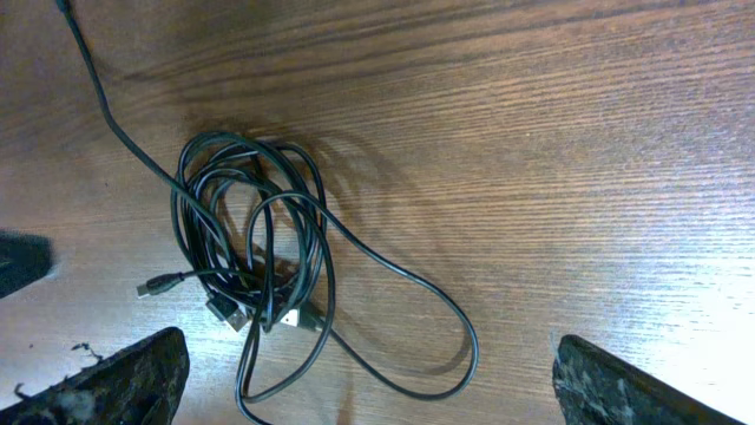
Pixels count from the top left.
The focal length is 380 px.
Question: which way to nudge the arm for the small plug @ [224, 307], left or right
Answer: left

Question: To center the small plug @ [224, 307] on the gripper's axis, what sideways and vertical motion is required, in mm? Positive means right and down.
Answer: -100, 92

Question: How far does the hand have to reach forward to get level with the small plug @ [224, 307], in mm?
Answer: 131

